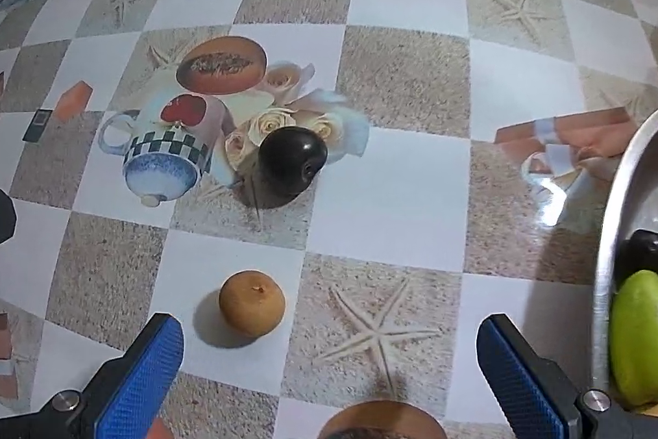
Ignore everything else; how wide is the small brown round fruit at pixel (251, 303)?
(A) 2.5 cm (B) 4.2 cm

(A)

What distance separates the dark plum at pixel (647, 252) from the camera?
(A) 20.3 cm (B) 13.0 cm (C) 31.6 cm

(B)

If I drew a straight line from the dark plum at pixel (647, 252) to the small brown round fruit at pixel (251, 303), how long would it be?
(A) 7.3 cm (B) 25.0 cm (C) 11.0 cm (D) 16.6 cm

(D)

